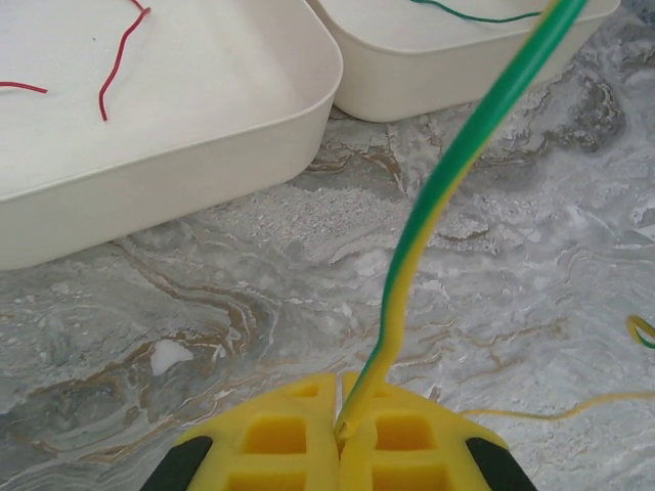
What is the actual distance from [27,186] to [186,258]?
0.11 m

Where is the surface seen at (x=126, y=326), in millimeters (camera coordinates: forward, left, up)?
(225, 116, -46)

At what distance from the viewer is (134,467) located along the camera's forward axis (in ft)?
0.64

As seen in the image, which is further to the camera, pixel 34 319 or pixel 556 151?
pixel 556 151

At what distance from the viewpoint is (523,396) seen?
237mm

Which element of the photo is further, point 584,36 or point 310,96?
point 584,36

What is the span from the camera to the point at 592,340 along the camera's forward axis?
0.26m

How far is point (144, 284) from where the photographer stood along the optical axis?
0.24 m

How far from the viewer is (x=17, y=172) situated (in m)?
0.26

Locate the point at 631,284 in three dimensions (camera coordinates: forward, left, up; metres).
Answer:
(0.284, -0.214, -0.028)

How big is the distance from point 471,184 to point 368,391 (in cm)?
26.1

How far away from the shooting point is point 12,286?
22.6 cm

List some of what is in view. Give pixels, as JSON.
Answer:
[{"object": "green-and-yellow cable", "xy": [451, 174]}]

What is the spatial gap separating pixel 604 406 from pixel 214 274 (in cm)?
25.0

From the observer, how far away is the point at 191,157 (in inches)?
7.91

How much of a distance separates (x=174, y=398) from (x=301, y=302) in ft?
0.28

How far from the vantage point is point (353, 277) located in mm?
258

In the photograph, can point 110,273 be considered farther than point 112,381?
Yes
